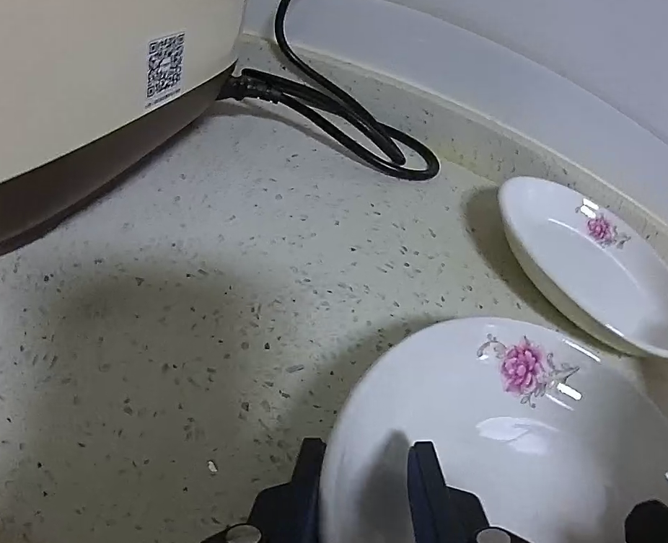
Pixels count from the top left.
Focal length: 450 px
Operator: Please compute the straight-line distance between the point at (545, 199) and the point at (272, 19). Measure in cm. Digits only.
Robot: 23.7
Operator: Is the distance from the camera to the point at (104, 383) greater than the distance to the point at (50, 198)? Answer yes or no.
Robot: No.
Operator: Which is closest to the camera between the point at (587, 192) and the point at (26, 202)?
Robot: point at (26, 202)
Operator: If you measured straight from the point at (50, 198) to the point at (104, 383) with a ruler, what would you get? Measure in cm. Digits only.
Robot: 7.8
